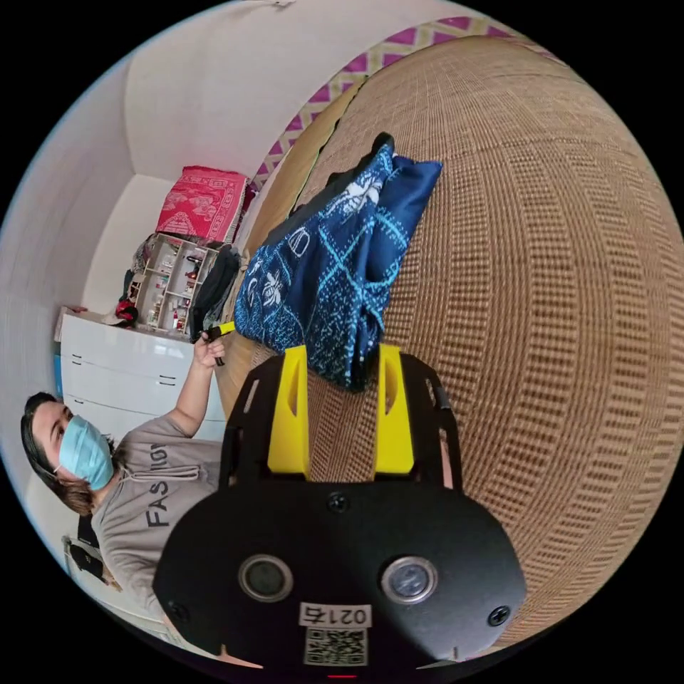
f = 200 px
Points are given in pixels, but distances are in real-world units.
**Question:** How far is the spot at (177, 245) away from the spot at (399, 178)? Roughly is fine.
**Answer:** 540 centimeters

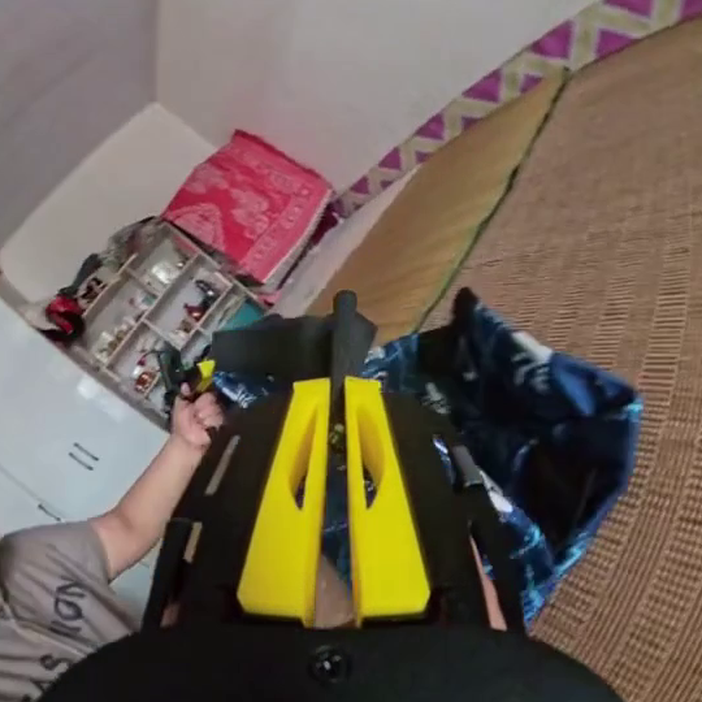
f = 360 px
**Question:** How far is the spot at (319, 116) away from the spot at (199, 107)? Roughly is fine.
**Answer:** 219 centimeters

